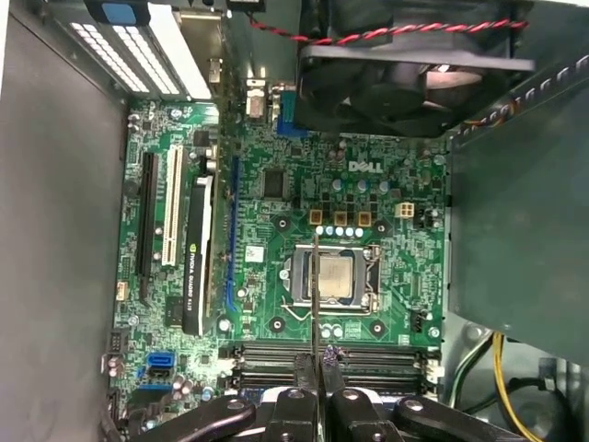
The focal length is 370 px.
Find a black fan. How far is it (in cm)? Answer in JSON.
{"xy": [411, 85], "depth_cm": 16.8}
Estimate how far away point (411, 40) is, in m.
0.136
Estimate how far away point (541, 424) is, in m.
0.287
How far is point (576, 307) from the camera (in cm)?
16.3
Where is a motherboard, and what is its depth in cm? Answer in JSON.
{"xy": [195, 343], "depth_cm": 26.7}
